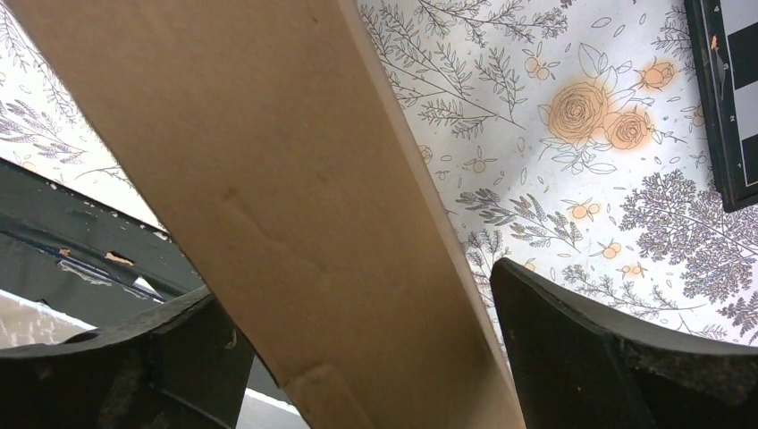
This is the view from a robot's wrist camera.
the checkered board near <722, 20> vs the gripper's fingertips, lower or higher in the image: higher
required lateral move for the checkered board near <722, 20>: right
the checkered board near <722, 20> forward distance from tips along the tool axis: 6 in
